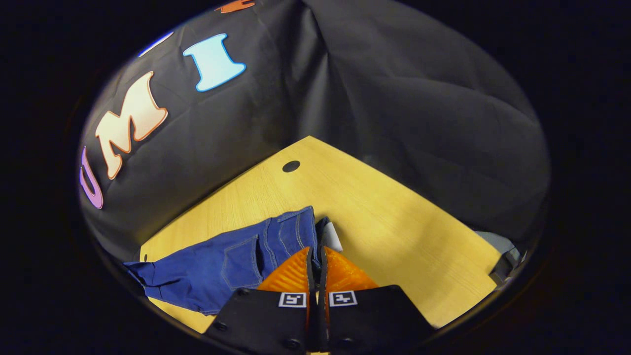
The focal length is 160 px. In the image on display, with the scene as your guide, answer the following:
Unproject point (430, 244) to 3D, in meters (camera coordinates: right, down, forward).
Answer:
(0.179, 0.112, 0.182)

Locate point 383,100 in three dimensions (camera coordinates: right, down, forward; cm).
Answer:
(23.6, -31.9, 44.9)

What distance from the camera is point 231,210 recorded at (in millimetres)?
395

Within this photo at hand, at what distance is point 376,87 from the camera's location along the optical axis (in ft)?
1.401

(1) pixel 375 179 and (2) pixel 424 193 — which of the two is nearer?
(1) pixel 375 179

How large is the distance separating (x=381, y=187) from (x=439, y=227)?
0.154 m

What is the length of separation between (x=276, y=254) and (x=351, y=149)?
0.635m

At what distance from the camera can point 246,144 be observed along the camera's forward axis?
0.453 m

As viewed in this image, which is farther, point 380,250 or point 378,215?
point 378,215

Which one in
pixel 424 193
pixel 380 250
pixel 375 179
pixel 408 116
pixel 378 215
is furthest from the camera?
pixel 424 193

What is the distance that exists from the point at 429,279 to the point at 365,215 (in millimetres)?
174

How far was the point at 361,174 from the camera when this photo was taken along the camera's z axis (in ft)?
1.174

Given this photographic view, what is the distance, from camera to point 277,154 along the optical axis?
0.547m

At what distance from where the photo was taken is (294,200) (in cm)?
35.7

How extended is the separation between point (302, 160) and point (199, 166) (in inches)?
12.96

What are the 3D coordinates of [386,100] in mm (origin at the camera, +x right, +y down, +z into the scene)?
(243, -316, 440)

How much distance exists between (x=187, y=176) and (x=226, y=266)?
0.347 metres

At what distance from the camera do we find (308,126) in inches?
21.75

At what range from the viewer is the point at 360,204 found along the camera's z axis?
293 millimetres

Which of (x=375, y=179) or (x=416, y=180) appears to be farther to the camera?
(x=416, y=180)

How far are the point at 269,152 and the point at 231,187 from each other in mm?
190

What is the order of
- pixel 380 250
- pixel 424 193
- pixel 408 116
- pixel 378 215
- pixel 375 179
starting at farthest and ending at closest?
pixel 424 193, pixel 408 116, pixel 375 179, pixel 378 215, pixel 380 250

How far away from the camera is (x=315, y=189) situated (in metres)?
0.364
